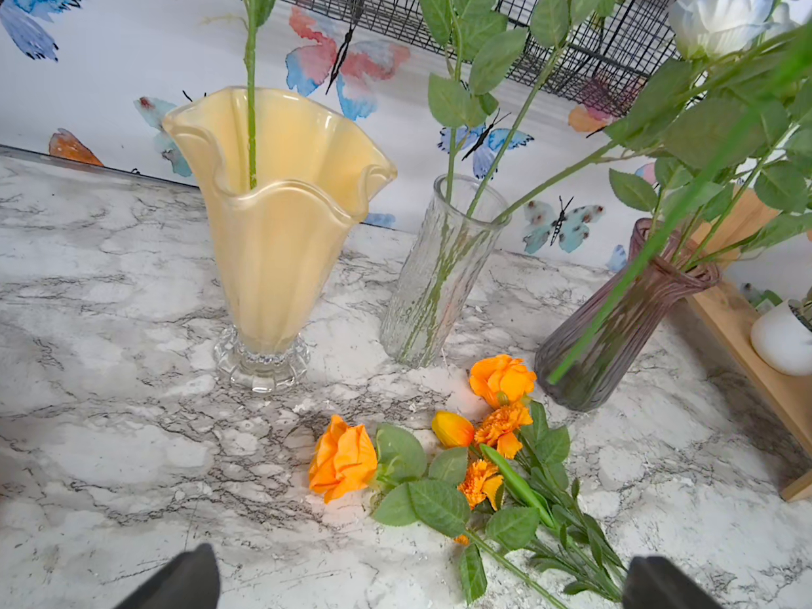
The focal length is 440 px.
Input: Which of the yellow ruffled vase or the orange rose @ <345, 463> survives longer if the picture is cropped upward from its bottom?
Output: the yellow ruffled vase
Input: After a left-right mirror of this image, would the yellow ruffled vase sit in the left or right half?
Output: right
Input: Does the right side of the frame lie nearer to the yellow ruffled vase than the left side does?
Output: no
